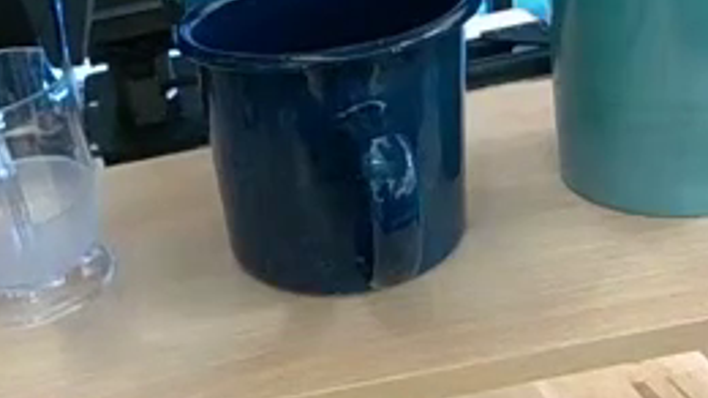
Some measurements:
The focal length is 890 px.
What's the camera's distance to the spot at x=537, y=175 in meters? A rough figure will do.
0.38 metres
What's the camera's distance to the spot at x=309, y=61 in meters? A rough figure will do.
0.27 metres
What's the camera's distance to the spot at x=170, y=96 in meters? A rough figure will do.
0.79 metres
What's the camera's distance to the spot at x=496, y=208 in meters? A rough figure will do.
0.36 metres
